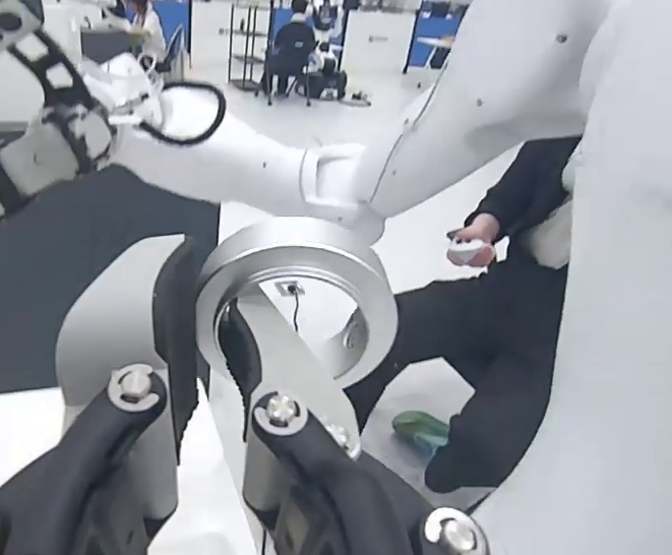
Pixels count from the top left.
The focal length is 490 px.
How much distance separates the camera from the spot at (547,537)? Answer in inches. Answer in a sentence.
From where the picture was taken, the spot at (547,537) is about 13.6 inches away.
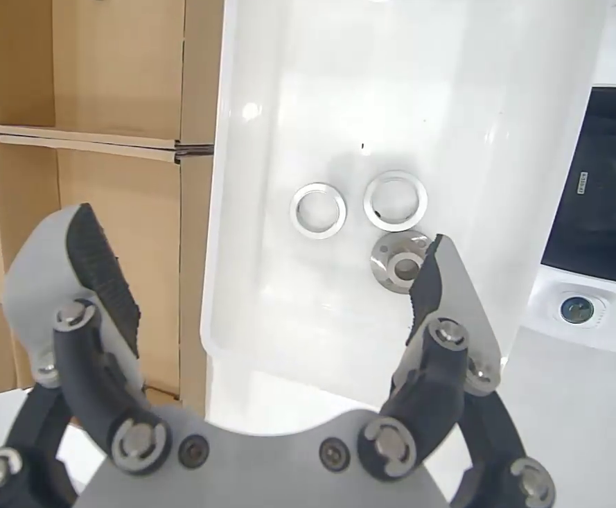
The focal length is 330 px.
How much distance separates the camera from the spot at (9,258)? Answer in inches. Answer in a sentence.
From where the picture was taken, the spot at (9,258) is about 12.7 inches away.
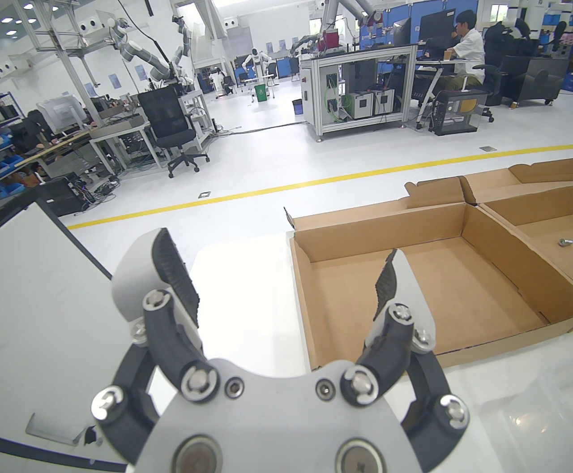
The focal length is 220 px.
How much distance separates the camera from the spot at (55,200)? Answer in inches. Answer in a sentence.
From where the picture was taken, the spot at (55,200) is about 103.7 inches away.
